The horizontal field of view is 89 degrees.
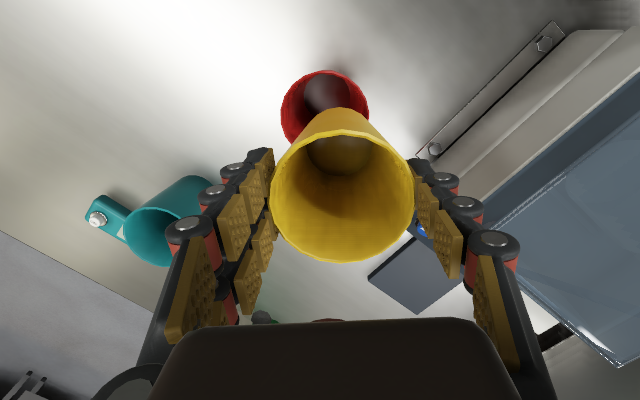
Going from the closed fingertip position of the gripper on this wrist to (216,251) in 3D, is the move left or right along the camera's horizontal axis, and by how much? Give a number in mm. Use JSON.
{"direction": "left", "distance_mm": 45}

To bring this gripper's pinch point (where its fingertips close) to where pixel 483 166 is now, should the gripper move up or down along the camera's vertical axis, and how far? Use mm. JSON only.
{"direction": "up", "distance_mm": 28}

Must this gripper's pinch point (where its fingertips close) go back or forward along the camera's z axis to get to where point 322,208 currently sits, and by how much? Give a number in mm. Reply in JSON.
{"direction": "forward", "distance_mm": 50}

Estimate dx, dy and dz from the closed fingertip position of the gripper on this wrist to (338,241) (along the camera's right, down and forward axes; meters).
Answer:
(0.000, 0.027, 0.023)

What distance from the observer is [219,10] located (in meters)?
0.327

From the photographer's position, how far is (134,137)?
391mm

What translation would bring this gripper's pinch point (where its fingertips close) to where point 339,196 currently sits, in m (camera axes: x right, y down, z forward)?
(0.004, 0.001, 0.067)

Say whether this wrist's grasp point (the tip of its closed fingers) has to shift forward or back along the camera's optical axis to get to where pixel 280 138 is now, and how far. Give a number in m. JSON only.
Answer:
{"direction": "forward", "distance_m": 0.216}

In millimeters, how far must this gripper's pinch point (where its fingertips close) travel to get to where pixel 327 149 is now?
91

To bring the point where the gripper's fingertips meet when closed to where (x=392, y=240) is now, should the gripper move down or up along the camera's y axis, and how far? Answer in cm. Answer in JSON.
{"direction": "down", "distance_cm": 2.4}

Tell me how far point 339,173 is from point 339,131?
114 millimetres

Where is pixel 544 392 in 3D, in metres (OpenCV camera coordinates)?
(0.045, 0.038, 0.065)

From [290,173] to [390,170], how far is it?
61 millimetres

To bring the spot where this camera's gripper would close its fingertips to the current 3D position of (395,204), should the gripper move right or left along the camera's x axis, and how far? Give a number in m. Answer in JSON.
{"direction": "right", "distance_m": 0.032}

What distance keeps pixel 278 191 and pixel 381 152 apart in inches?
3.17

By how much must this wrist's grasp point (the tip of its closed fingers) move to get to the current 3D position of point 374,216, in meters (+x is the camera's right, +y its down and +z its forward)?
(0.022, 0.013, 0.030)

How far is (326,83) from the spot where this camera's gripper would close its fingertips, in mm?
220

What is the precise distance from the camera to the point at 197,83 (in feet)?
1.181

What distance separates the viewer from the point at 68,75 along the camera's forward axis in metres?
0.362

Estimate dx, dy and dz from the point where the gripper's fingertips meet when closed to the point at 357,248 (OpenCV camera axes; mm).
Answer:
(11, 30, 16)
